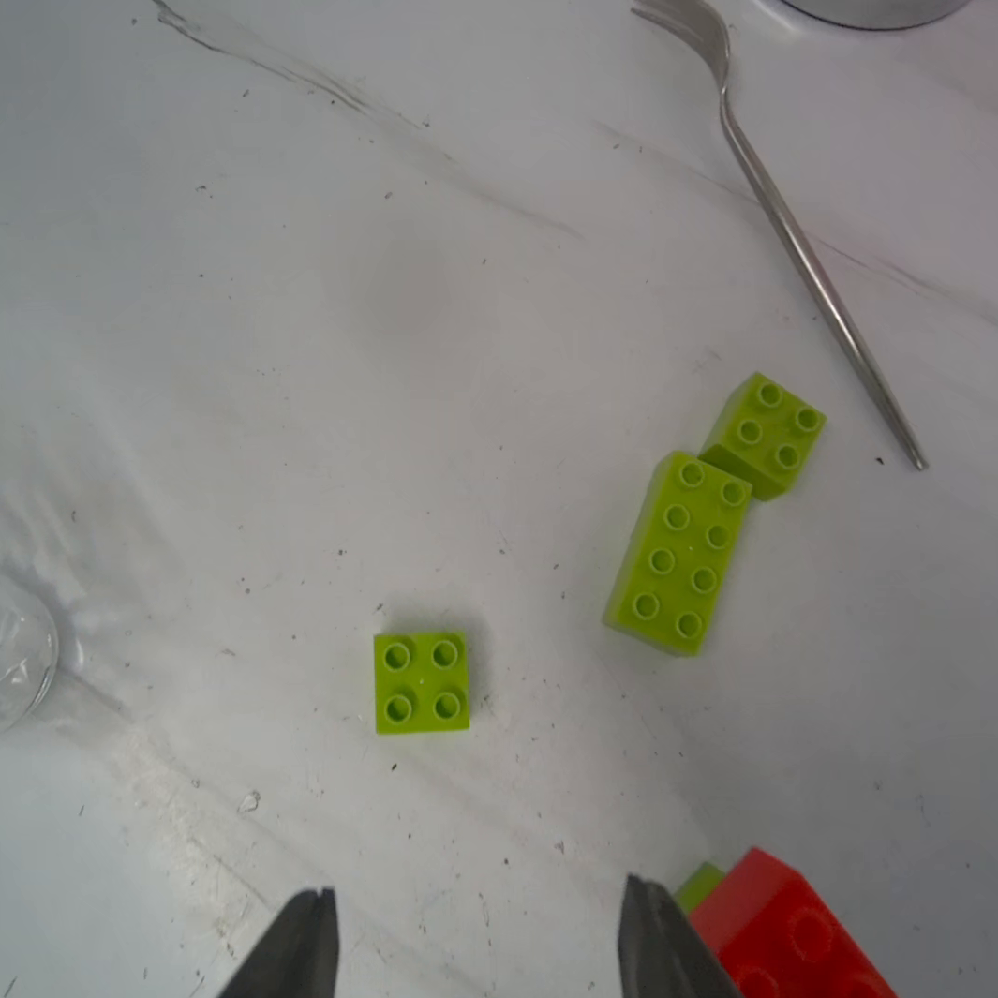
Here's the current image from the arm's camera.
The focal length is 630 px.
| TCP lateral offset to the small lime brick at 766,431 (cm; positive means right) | 10.5 |
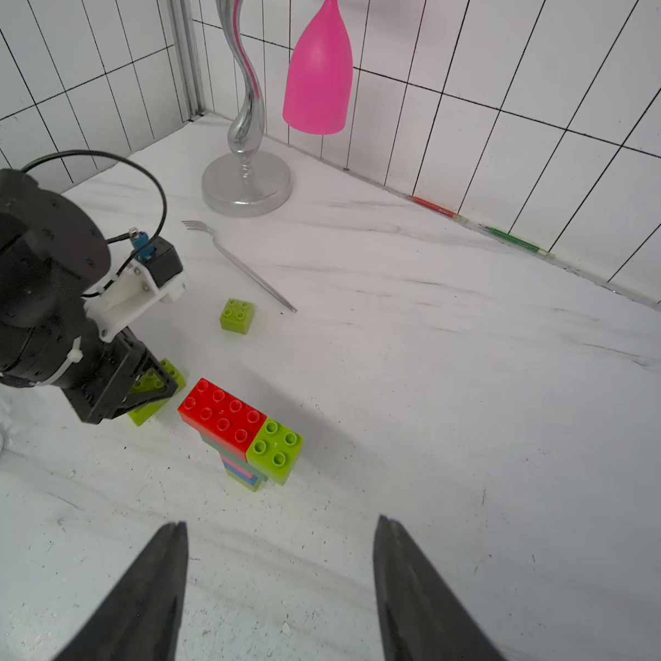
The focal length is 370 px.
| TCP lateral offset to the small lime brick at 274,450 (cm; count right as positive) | -0.6 |
